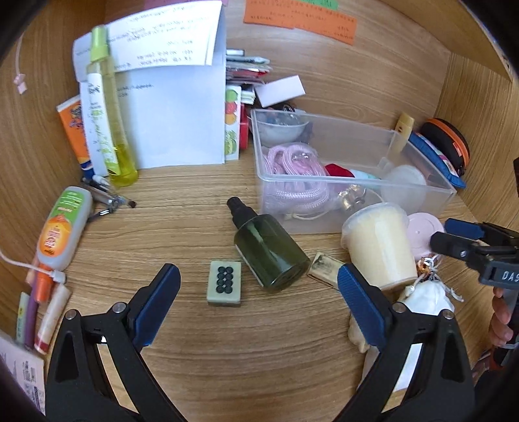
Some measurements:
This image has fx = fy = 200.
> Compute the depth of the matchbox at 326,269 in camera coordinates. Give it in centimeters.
15.9 centimeters
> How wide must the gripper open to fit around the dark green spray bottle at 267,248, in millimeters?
38 millimeters
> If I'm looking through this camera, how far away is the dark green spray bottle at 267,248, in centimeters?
13.8 centimeters
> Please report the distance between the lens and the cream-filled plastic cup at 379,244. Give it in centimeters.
12.5 centimeters
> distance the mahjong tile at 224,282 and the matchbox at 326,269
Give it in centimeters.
8.5 centimeters
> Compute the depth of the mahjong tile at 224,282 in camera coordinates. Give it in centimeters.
13.9 centimeters
